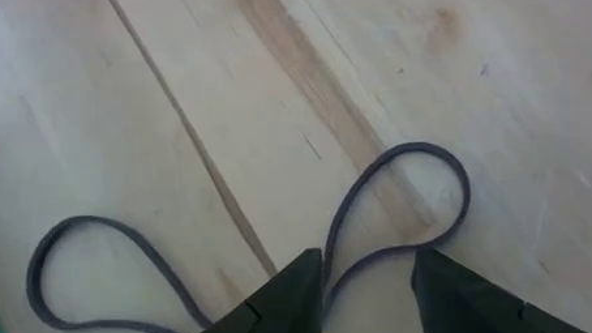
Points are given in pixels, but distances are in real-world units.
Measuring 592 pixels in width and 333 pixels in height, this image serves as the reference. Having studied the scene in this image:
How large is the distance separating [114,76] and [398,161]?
89 millimetres

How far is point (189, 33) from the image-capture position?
130mm

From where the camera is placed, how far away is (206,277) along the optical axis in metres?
0.11

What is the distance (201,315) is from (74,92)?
7.9 centimetres

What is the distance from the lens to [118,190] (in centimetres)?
12.6

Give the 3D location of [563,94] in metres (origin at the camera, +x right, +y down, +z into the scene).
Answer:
(0.067, -0.018, 0.101)

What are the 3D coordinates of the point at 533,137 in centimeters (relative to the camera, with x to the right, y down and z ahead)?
(5.9, -0.7, 10.0)

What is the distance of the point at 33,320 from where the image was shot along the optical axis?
12.5 centimetres

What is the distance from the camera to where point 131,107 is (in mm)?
130

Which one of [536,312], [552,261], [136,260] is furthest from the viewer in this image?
[136,260]

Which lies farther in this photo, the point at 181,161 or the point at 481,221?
the point at 181,161

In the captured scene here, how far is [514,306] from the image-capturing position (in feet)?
0.23

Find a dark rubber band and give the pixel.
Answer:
(402, 209)

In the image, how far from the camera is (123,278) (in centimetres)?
12.0

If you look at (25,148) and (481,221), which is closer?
(481,221)

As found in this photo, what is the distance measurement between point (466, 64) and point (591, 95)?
31 millimetres

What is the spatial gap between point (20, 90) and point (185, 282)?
0.272 ft

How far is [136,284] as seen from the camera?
0.12m
